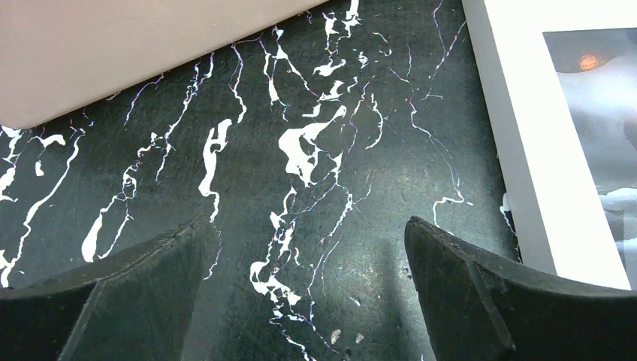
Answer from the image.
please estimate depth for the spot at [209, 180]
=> approximately 193 mm
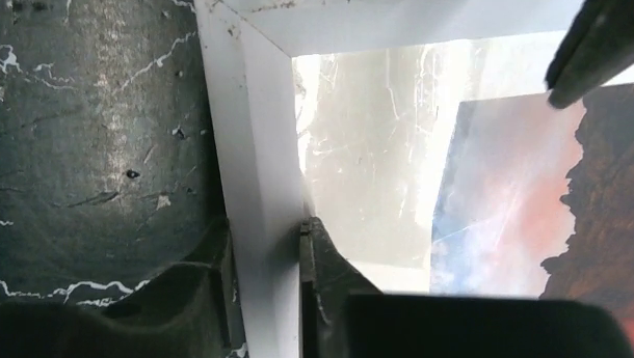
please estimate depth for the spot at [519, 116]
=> approximately 157 mm
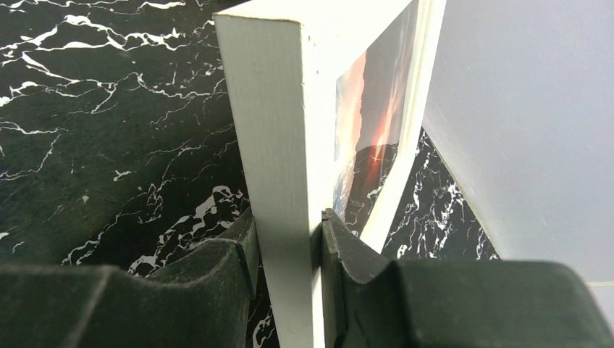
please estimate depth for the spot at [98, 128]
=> approximately 284 mm
